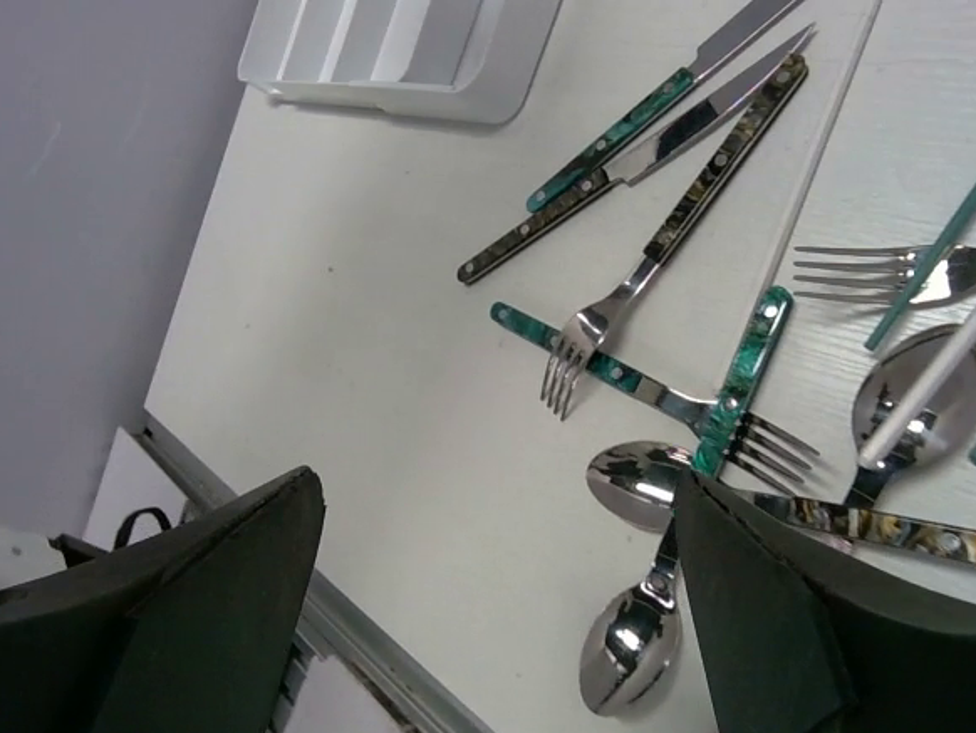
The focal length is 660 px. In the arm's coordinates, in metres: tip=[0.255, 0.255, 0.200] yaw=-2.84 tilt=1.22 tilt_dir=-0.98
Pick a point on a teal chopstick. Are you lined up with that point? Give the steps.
Teal chopstick: at (963, 213)
Going straight down, the gripper lands at: (763, 529)
Offset right in the image: about 0.092 m
Offset up in the image: about 0.120 m
Image right, in the arm's axes = (cos(yaw), sin(yaw)) = (cos(-2.84), sin(-2.84)) = (-0.955, -0.297)
Image up, in the arm's axes = (-sin(yaw), cos(yaw)) = (0.297, -0.955)
Move = offset right * image right + offset up * image up = 0.092 * (-0.955, -0.297) + 0.120 * (0.297, -0.955) = (-0.052, -0.142) m
New position = tip + move = (0.255, 0.255) + (-0.052, -0.142) = (0.203, 0.113) m
Length of the move = sqrt((-0.052)^2 + (-0.142)^2) = 0.151 m
Lined up (within 0.02 m)? 0.151 >= 0.02, so no
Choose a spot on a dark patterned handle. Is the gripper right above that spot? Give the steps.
Dark patterned handle: at (777, 93)
Going straight down, the gripper lands at: (763, 529)
Offset right in the image: about 0.028 m
Offset up in the image: about 0.203 m
Image right, in the arm's axes = (cos(yaw), sin(yaw)) = (cos(-2.84), sin(-2.84)) = (-0.955, -0.297)
Image up, in the arm's axes = (-sin(yaw), cos(yaw)) = (0.297, -0.955)
Move = offset right * image right + offset up * image up = 0.028 * (-0.955, -0.297) + 0.203 * (0.297, -0.955) = (0.034, -0.202) m
New position = tip + move = (0.255, 0.255) + (0.034, -0.202) = (0.289, 0.053) m
Length of the move = sqrt(0.034^2 + (-0.202)^2) = 0.205 m
Lined up (within 0.02 m)? 0.205 >= 0.02, so no
